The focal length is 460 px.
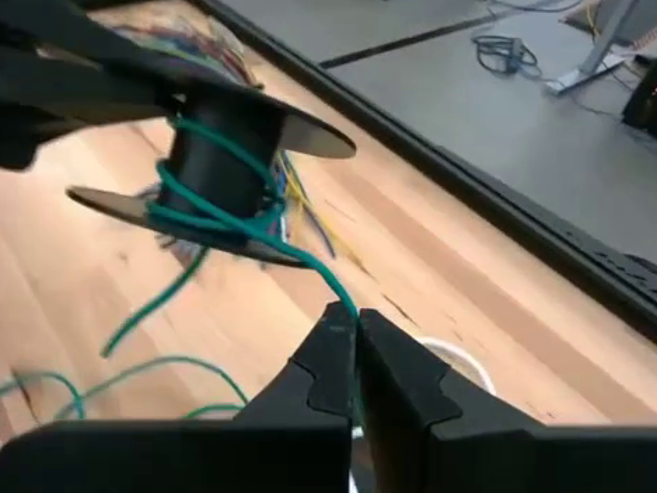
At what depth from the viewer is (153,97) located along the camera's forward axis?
4.30 inches

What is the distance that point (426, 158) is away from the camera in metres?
0.408

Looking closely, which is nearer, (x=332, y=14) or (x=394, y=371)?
(x=394, y=371)

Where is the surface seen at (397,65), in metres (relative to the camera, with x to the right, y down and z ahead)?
(0.330, -0.877, 2.199)

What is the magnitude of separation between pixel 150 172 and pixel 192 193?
0.284m

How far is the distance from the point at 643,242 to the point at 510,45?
1438 mm

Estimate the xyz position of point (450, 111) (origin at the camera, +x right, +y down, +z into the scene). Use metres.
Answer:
(0.525, -0.584, 1.975)

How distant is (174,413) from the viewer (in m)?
0.245

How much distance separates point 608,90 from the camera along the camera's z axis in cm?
230.0

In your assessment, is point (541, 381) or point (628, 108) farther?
point (628, 108)

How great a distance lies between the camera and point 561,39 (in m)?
2.657

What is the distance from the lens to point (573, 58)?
251.0 cm

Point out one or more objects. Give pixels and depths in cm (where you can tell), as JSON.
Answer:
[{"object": "small black spool", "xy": [220, 167], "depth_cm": 11.2}, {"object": "teal wire", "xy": [329, 278]}]

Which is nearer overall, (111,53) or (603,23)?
(111,53)

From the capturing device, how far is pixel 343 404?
0.062 m

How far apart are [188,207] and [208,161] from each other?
0.042ft

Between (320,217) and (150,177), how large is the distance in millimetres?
143

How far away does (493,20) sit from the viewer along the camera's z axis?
107.50 inches
